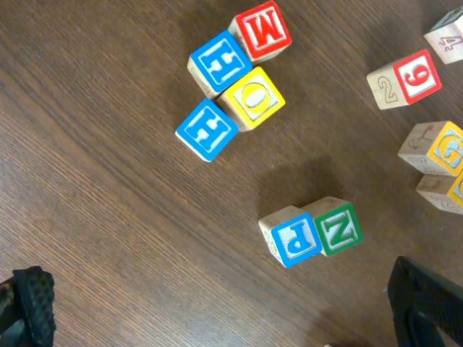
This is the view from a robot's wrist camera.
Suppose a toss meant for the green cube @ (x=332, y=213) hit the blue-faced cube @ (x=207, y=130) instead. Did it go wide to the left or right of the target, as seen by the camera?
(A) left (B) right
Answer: (A) left
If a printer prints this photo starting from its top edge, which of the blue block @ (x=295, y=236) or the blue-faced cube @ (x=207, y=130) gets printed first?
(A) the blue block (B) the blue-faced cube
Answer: (B) the blue-faced cube
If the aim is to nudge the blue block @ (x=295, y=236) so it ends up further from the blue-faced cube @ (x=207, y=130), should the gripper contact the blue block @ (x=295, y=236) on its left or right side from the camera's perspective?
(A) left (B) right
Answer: (A) left
